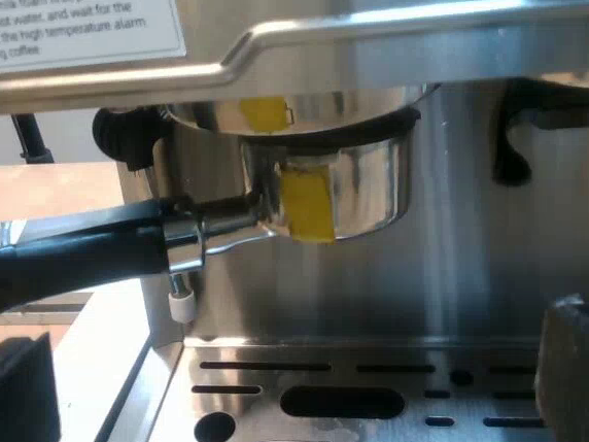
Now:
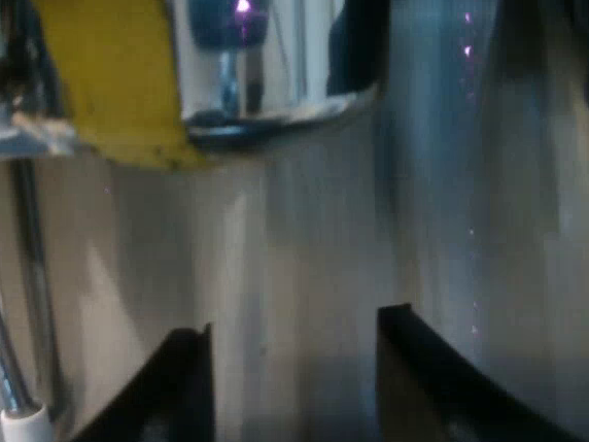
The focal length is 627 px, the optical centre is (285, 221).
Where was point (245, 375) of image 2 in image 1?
[313, 271]
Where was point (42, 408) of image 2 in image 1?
[192, 293]
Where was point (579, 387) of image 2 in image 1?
[508, 271]
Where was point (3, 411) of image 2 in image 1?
[170, 294]
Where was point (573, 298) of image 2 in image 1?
[503, 220]
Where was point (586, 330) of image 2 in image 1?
[511, 238]
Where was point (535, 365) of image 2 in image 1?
[483, 259]
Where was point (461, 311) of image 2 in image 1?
[439, 230]
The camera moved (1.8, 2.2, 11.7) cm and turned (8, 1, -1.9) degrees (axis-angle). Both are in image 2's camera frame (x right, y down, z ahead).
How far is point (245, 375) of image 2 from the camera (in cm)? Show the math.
Same point in image 1: (313, 271)
Lens distortion: small
Corrected for the turn = (313, 271) rotated by (-8, -1, 1.9) degrees = (299, 361)
Parallax in x = 299 - 245 = 54 px
Pixels from centre = 299 - 285 = 14 px
Depth = (focal length · move right - pixels from centre · move ahead) / parallax = (627 · 1.8 - 14 · 11.7) / 54 = (1128.6 - 163.8) / 54 = 964.8 / 54 = 17.9 cm
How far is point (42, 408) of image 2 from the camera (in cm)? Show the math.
Same point in image 1: (192, 293)
Lens distortion: small
Corrected for the turn = (192, 293) rotated by (-8, -1, 1.9) degrees = (174, 381)
Parallax in x = 174 - 42 = 132 px
Pixels from centre = 174 - 285 = -111 px
Depth = (focal length · move right - pixels from centre · move ahead) / parallax = (627 · 1.8 - (-111) · 11.7) / 132 = (1128.6 - (-1298.7)) / 132 = 2427.3 / 132 = 18.4 cm
